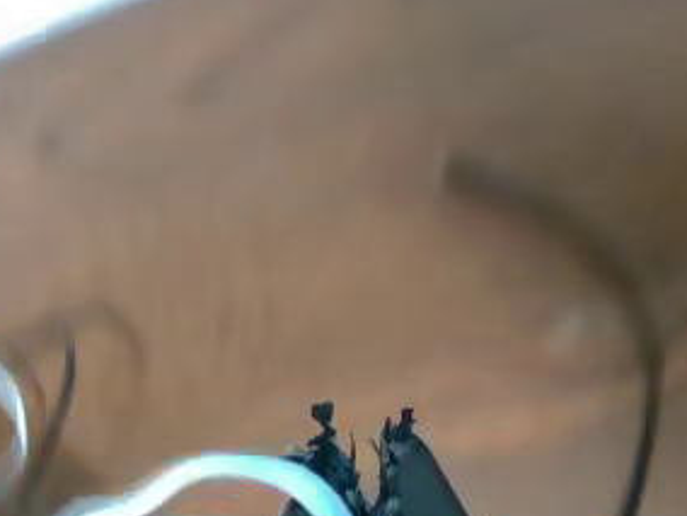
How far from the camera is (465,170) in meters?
0.380

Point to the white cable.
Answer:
(221, 468)

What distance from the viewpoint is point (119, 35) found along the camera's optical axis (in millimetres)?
482

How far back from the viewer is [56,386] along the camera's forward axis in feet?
1.333

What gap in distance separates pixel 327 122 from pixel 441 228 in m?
0.090

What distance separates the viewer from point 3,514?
38.9 cm

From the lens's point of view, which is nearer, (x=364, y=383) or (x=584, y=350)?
(x=584, y=350)

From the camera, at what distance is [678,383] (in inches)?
12.55

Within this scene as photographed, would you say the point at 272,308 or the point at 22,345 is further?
the point at 22,345

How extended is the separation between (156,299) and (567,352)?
0.206 meters

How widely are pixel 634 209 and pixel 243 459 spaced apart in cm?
21.0

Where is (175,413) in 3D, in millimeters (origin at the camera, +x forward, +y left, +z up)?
(381, 81, -74)

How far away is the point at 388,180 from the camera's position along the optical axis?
39.1 centimetres

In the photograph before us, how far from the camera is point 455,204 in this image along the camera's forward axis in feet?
1.232

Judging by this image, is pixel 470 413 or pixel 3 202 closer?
pixel 470 413

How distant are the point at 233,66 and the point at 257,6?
0.042 metres

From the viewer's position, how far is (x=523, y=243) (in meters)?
0.359

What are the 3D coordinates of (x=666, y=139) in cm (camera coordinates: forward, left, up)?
(35.6, -14.8, 5.4)
